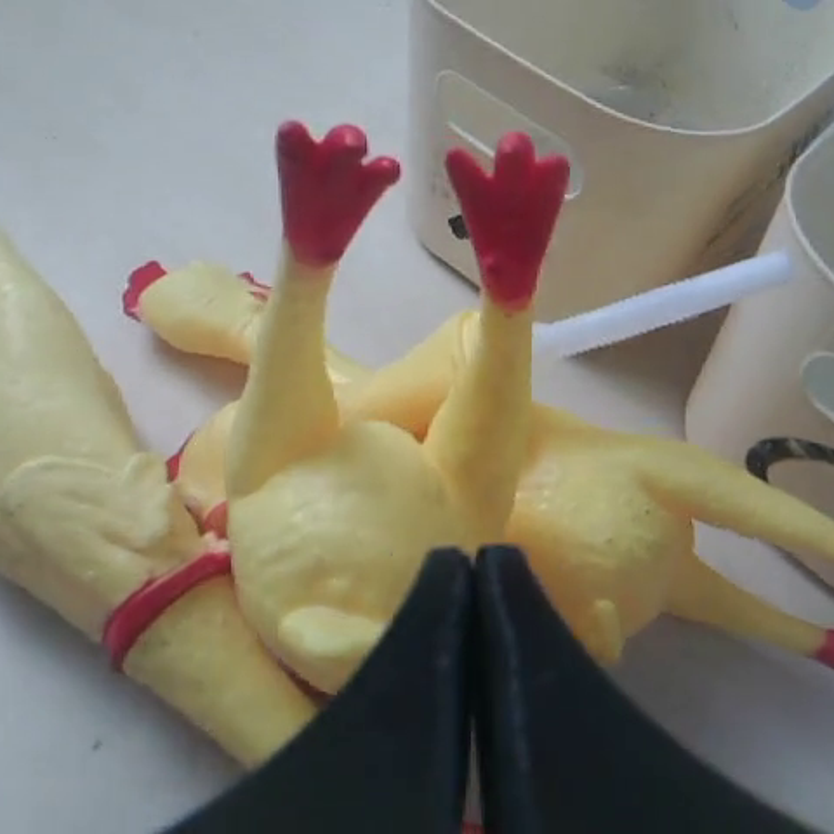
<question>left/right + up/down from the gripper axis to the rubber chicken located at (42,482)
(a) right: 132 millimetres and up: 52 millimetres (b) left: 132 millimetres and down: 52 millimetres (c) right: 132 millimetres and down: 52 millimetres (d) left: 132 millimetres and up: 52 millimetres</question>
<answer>b</answer>
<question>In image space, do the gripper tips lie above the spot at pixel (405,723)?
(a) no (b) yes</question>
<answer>b</answer>
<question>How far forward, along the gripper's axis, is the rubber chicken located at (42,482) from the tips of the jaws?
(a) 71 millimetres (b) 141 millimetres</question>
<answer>b</answer>
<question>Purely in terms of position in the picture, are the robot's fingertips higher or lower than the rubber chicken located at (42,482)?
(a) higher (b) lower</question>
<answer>b</answer>
